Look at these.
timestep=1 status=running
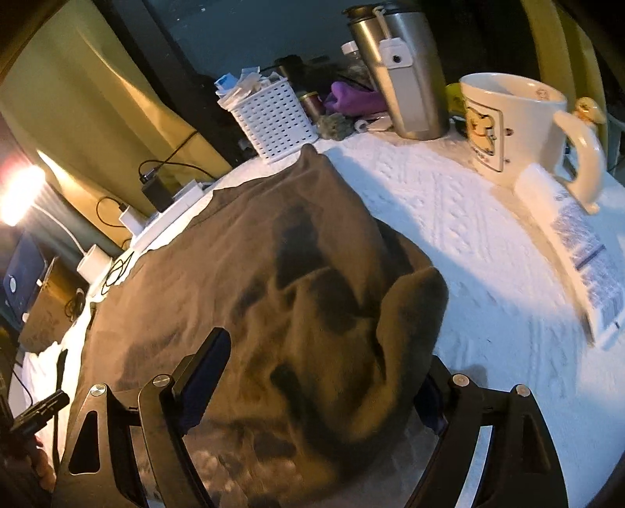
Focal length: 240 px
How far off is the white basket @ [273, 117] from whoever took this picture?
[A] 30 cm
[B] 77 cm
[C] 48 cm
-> [A] 30 cm
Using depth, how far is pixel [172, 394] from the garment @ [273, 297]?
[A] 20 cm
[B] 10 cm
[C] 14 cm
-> [B] 10 cm
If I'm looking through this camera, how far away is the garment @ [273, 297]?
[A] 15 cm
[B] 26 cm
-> [A] 15 cm
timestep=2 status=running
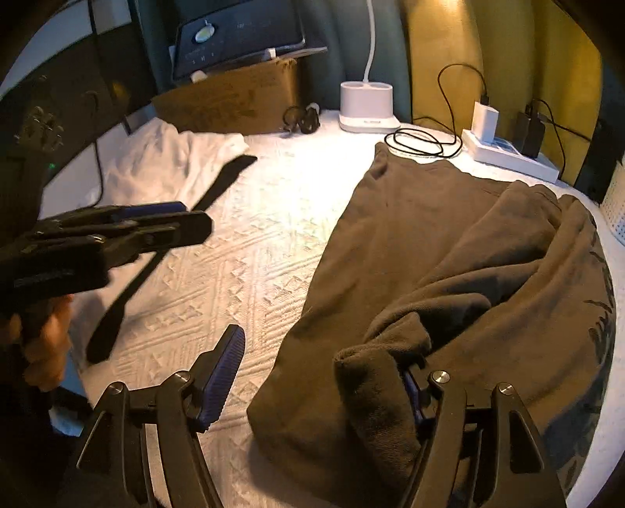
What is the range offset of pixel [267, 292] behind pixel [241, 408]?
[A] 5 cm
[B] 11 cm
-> [A] 5 cm
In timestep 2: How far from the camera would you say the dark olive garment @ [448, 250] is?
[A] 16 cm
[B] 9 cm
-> [A] 16 cm
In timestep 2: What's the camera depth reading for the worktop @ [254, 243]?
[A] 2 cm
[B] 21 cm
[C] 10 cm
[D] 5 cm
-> [B] 21 cm
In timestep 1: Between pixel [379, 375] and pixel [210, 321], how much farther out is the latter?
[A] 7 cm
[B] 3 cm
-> [A] 7 cm
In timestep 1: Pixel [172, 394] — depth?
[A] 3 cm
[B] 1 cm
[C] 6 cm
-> [C] 6 cm
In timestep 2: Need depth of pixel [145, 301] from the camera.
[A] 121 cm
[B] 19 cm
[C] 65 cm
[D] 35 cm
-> [B] 19 cm
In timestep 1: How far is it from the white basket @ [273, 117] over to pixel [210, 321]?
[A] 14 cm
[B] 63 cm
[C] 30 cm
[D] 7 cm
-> [C] 30 cm
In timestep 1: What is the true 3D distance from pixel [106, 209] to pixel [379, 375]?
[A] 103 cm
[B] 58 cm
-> [B] 58 cm
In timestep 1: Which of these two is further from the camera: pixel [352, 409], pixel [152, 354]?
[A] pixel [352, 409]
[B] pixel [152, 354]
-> [B] pixel [152, 354]
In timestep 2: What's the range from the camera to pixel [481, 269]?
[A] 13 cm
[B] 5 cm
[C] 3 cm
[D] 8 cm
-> [A] 13 cm
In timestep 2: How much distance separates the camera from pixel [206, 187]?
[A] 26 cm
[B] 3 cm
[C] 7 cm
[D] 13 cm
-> [A] 26 cm
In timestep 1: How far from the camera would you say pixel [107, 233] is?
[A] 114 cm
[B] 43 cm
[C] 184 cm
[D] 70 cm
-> [B] 43 cm
